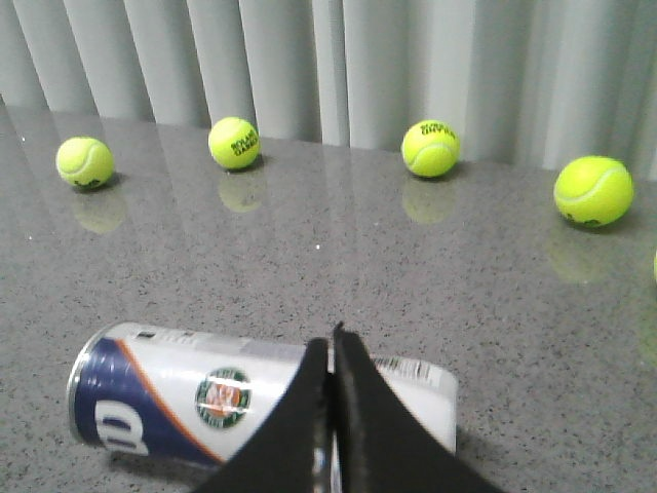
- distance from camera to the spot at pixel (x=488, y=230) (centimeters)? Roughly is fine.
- I'd say 52 centimeters.
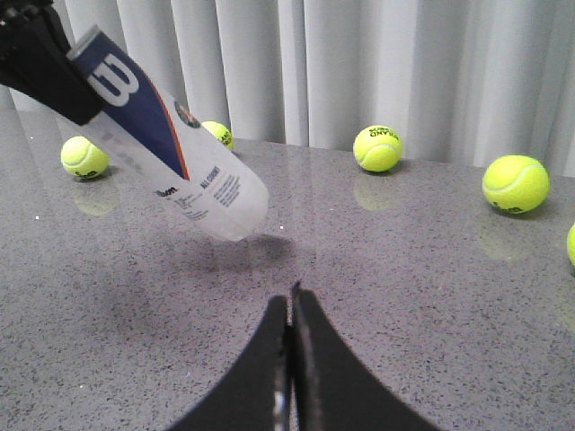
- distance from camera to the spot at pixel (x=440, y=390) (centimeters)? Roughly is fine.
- I'd say 31 centimeters.
